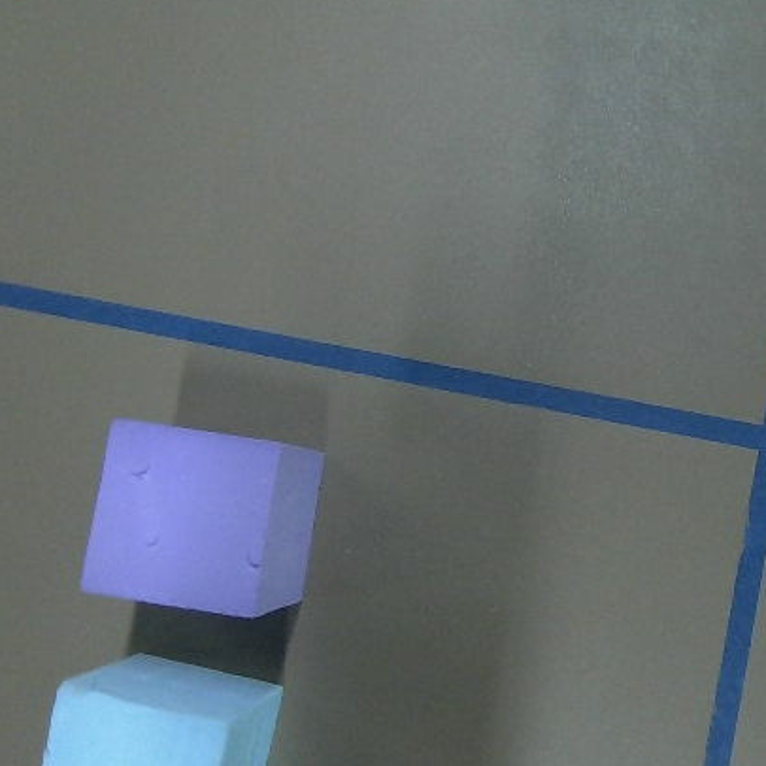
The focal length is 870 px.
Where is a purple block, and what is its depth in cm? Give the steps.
Position in the image: (204, 514)
Edges: (96, 503), (310, 537)
Span in the image = √((310 − 96)² + (537 − 503)²) = 217 px
Real span ≈ 8.0 cm
Distance from the camera = focal length × real span / span in the image = 870 × 8.0 / 217 = 32.1 cm
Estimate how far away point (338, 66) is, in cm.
37.7
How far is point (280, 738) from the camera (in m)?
0.353
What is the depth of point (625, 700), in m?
0.350
